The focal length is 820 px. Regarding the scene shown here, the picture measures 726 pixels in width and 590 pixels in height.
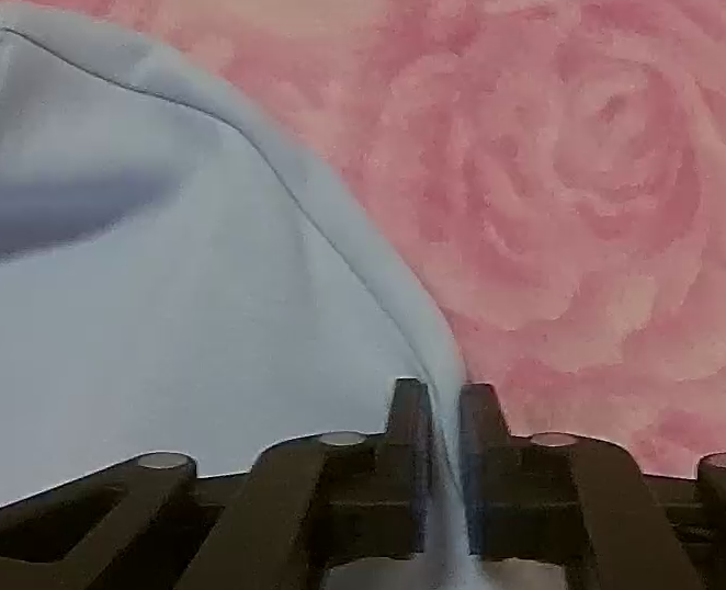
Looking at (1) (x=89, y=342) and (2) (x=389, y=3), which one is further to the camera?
(2) (x=389, y=3)

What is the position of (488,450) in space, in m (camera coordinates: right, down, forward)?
(0.016, 0.020, 0.104)

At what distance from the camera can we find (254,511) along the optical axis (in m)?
0.084

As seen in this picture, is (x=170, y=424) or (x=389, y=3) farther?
(x=389, y=3)

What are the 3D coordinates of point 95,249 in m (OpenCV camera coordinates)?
(-0.057, -0.009, 0.169)

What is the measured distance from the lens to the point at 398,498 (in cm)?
9.4

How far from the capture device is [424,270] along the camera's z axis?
0.606 feet

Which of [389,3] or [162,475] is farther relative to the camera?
[389,3]

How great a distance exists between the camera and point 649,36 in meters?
0.191

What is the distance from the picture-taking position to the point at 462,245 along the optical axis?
0.185 metres

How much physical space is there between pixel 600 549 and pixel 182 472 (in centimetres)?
4.8

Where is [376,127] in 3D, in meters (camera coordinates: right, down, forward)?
(0.003, -0.041, 0.201)

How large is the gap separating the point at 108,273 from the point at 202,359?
2.9 cm

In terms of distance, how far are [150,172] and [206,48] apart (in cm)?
7.3

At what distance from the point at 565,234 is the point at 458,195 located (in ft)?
0.088

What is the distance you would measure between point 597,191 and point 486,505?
106mm

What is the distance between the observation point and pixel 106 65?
16.2 cm

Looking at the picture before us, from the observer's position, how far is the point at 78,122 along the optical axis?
0.532 feet

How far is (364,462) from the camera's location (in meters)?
0.101

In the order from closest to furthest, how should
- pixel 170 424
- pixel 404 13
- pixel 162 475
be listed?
1. pixel 162 475
2. pixel 170 424
3. pixel 404 13

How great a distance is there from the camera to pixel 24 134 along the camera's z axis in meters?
0.160

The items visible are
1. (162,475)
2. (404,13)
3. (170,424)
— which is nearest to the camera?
(162,475)

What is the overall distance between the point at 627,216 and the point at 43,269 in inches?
5.14
